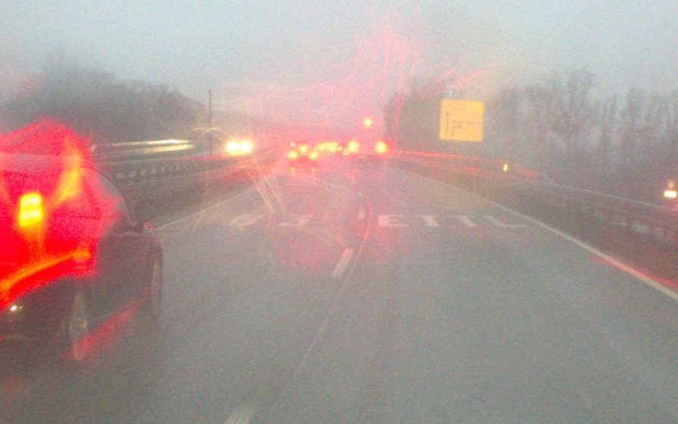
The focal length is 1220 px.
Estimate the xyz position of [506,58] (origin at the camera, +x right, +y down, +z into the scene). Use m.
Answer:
(9.44, -8.29, 68.44)

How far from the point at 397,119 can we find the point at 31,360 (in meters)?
62.3

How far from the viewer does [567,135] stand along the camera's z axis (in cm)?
6828

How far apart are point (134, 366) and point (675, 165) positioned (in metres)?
68.6

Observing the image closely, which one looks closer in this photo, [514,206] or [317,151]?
[514,206]

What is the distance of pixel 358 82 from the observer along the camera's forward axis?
6912 centimetres

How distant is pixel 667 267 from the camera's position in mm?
15146

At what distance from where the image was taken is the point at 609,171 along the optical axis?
74340mm

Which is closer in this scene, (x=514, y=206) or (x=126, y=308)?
(x=126, y=308)

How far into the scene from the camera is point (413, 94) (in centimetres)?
6907

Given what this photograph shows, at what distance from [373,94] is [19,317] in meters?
62.4

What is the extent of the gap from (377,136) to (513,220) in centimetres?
896

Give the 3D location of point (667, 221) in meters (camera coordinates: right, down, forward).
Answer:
(20.20, 0.60, 73.61)

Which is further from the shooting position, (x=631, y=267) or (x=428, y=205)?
(x=428, y=205)

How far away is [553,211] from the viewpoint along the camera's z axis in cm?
6842

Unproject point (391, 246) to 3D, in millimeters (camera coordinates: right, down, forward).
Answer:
(2969, 1834, 69397)

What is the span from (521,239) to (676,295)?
184 feet

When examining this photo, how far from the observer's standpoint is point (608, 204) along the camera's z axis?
7450cm

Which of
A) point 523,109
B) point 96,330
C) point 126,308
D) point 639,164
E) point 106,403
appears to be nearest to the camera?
point 106,403

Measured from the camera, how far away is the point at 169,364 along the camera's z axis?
9.02m

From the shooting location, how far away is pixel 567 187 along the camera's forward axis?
225ft

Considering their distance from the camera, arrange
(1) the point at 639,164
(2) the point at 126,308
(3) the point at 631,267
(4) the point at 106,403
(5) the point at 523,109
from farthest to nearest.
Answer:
(1) the point at 639,164
(5) the point at 523,109
(3) the point at 631,267
(2) the point at 126,308
(4) the point at 106,403

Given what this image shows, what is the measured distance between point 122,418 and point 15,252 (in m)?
1.11
